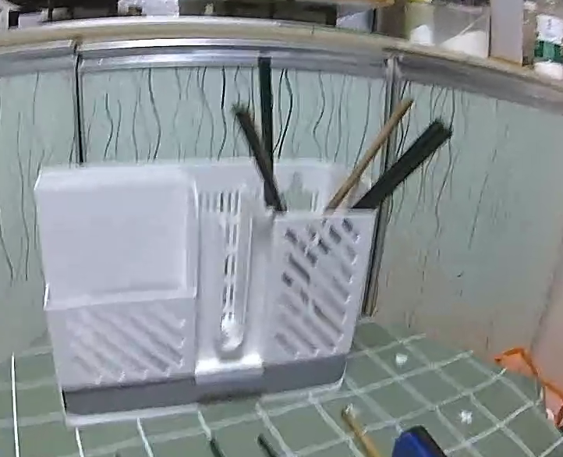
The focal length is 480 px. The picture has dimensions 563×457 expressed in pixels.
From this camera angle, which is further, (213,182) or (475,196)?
(475,196)

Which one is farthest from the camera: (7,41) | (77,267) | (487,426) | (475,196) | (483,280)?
(483,280)

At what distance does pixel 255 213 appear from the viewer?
1.055ft

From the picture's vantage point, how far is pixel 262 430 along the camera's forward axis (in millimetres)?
344

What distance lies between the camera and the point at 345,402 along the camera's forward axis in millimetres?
388

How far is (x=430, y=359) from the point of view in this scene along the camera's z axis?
46.7cm

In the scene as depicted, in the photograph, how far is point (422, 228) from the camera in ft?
2.506

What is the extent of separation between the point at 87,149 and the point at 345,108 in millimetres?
372

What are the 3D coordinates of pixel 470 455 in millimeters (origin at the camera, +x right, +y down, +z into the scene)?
(162, 174, 338)

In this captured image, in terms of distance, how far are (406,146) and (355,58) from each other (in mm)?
150

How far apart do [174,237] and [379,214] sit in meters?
0.486

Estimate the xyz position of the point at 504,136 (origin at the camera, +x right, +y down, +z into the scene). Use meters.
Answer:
(0.380, -0.165, 0.745)

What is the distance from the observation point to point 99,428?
32.1cm

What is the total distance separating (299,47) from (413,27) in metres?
0.309

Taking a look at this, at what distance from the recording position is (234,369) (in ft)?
1.156

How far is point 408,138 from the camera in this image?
2.325 ft

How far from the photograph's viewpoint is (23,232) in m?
0.644

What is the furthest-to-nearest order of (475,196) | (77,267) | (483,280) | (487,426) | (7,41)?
1. (483,280)
2. (475,196)
3. (7,41)
4. (487,426)
5. (77,267)

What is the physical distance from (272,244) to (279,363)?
3.97 inches

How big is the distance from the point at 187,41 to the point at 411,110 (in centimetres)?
33.5

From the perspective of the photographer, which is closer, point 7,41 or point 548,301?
point 7,41

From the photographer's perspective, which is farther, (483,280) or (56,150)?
(483,280)

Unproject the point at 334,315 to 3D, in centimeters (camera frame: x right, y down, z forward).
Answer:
(4.2, 6.7, 37.2)
